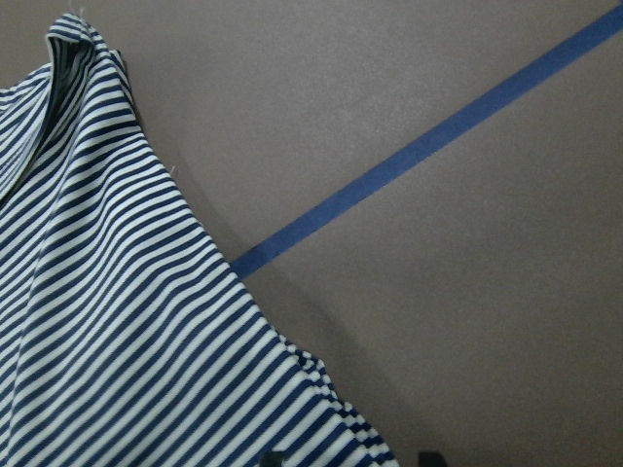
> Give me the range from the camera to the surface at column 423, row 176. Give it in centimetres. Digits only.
18.9
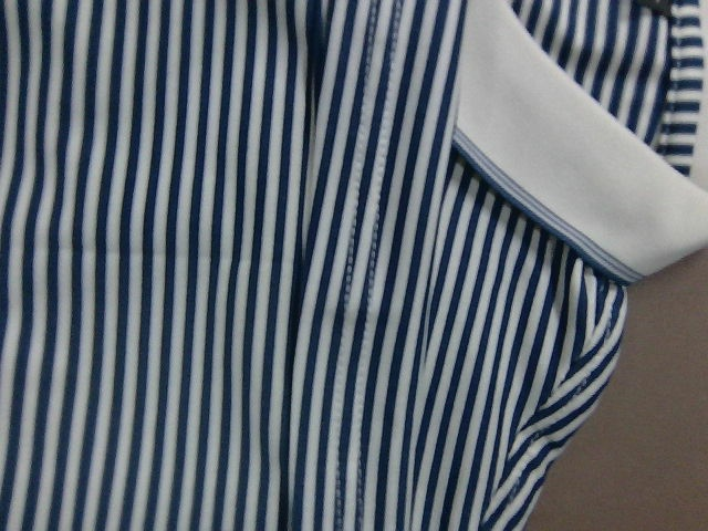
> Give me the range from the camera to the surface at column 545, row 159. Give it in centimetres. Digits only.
15.9
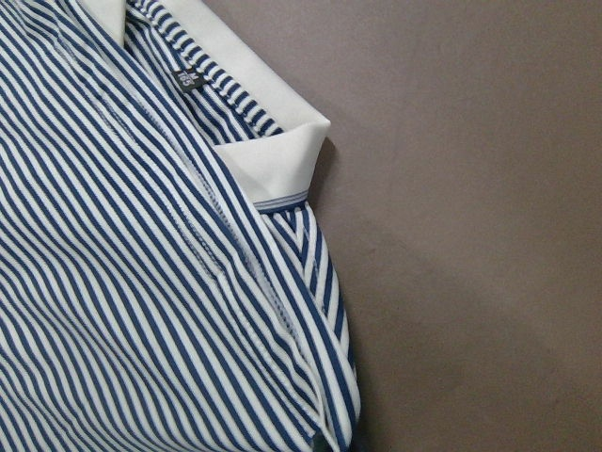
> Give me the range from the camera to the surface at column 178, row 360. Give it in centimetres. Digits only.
20.7
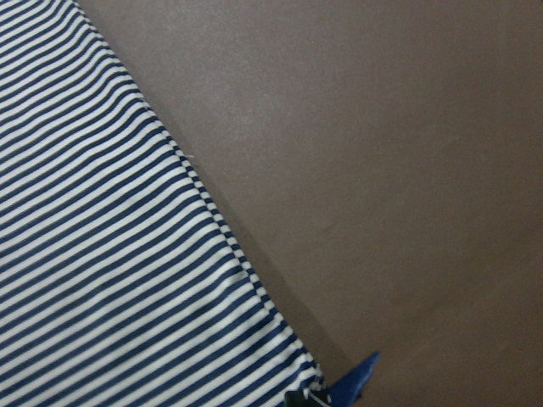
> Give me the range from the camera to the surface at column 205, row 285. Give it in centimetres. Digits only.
17.7
